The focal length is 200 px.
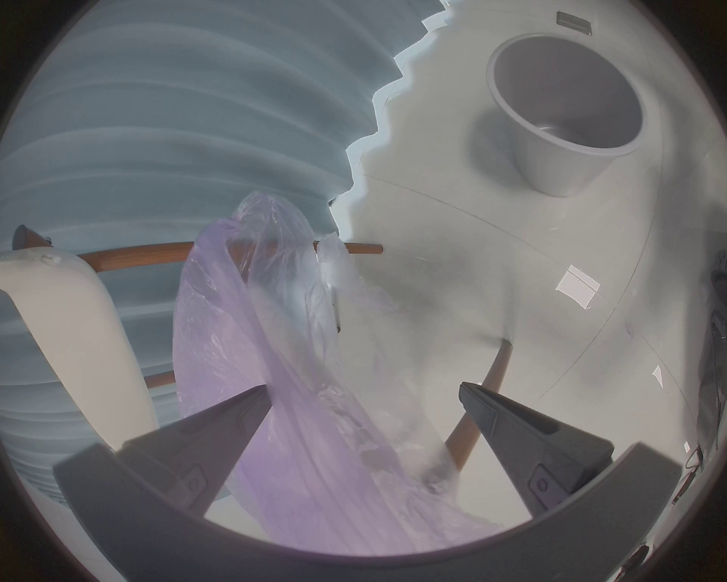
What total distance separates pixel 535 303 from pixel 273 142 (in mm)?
684

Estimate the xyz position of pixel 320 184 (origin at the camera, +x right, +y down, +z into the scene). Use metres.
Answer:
(-0.116, -0.283, 0.478)

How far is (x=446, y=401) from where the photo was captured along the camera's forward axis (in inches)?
18.68

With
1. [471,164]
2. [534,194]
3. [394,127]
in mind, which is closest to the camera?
[534,194]

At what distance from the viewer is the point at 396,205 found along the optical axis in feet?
1.774

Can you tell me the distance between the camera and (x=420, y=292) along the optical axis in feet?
1.688

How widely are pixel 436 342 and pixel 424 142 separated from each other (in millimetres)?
557

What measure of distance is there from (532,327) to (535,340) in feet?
0.094

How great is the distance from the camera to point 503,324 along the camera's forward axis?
379 mm

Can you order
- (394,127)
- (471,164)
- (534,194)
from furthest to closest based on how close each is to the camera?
(394,127) > (471,164) > (534,194)

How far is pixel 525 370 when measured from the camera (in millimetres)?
344

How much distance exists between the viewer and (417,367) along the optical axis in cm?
53.2

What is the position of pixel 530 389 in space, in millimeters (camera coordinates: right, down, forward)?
(382, 227, 334)

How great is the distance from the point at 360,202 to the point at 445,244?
32.7cm

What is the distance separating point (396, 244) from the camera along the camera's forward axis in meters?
0.554

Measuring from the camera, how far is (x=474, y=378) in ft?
1.394

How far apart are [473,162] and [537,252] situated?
26.0cm

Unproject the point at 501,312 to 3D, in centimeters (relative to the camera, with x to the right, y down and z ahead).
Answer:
(30.8, 4.8, 38.2)

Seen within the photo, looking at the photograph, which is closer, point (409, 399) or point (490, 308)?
point (490, 308)

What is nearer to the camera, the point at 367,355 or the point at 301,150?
the point at 301,150

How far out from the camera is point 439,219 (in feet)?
1.518

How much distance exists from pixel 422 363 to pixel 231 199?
65.2cm

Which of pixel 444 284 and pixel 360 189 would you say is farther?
pixel 360 189
